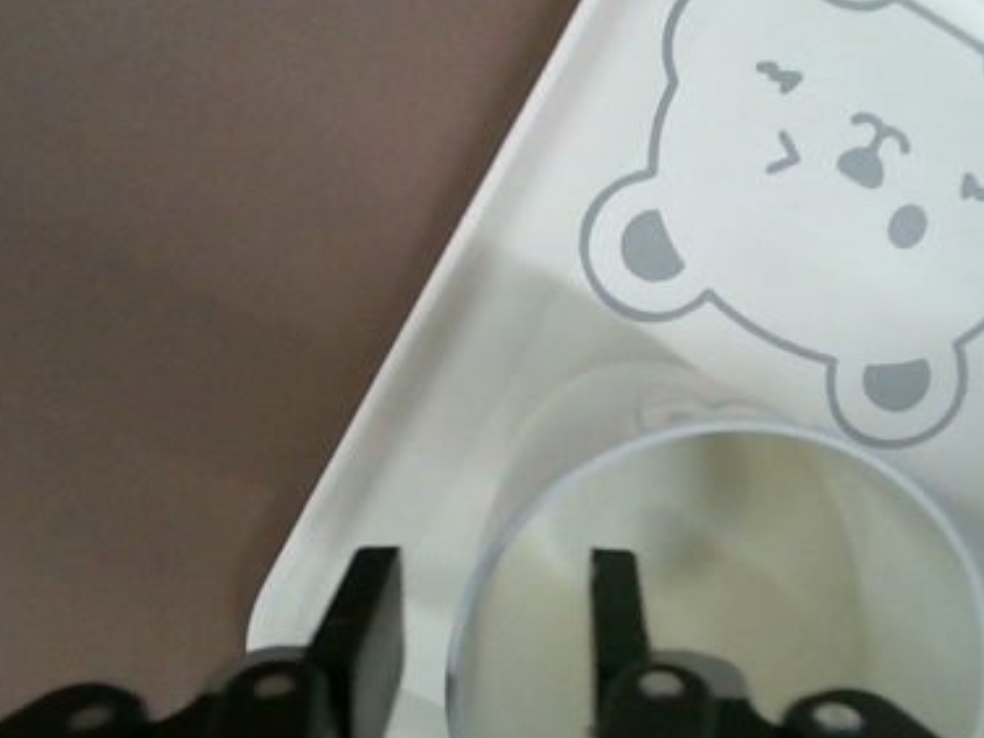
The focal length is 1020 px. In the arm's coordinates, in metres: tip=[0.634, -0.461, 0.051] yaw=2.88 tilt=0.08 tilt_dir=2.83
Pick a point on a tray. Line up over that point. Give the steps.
Tray: at (836, 155)
Spot straight below the gripper: (491, 643)
Offset right in the image ≈ 0.076 m
Offset up in the image ≈ 0.078 m
Image right, in the arm's axes = (cos(yaw), sin(yaw)) = (cos(2.88), sin(2.88)) = (-0.966, 0.259)
Image up, in the arm's axes = (-sin(yaw), cos(yaw)) = (-0.259, -0.966)
Move = offset right × image right + offset up × image up = 0.076 × (-0.966, 0.259) + 0.078 × (-0.259, -0.966) = (-0.094, -0.056) m
Goal = tip + move = (0.634, -0.461) + (-0.094, -0.056) = (0.540, -0.517) m
Distance to move = √((-0.094)² + (-0.056)²) = 0.109 m
Lined up before the move (within 0.02 m)? 0.109 ≥ 0.02, so no
